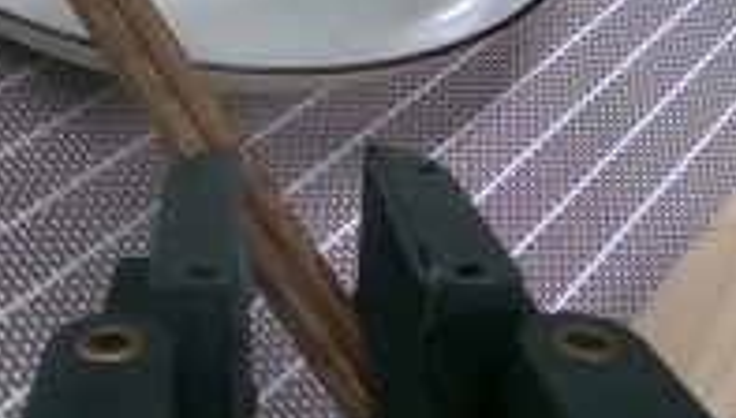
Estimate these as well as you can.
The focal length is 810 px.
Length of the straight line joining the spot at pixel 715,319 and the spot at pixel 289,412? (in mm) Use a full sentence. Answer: The spot at pixel 715,319 and the spot at pixel 289,412 are 95 mm apart.
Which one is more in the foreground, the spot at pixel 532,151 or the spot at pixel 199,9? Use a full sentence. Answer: Looking at the spot at pixel 532,151 and the spot at pixel 199,9, what sits nearer the lens is the spot at pixel 199,9.
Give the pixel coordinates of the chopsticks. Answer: 125,13
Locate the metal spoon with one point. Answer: I can't spot any metal spoon.
